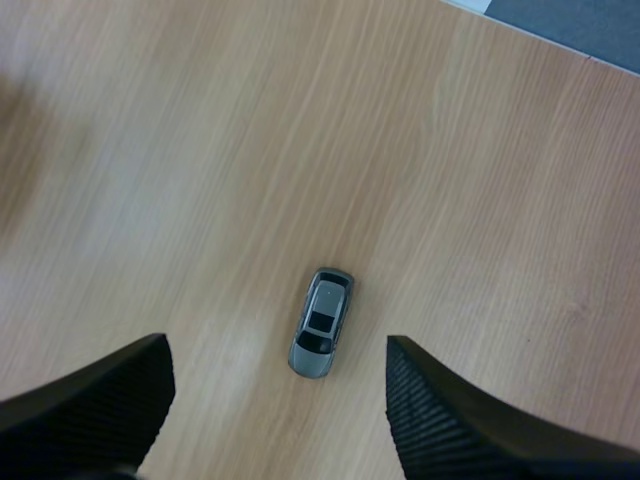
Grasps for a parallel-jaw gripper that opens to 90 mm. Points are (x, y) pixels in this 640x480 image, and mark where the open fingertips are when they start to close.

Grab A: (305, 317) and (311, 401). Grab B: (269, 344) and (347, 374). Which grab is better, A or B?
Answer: B

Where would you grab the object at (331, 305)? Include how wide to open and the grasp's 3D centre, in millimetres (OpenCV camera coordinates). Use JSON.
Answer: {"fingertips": [[283, 309], [357, 331]], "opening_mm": 49, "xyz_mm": [-1, 48, 244]}

